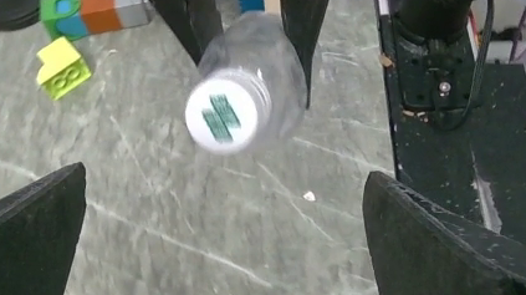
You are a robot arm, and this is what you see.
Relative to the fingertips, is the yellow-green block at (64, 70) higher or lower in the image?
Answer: The yellow-green block at (64, 70) is higher in the image.
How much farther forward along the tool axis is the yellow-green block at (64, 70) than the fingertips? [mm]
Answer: The yellow-green block at (64, 70): 265 millimetres.
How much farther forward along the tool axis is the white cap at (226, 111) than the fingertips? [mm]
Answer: The white cap at (226, 111): 38 millimetres.
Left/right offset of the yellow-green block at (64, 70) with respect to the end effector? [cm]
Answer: Approximately 17.6 centimetres to the left.
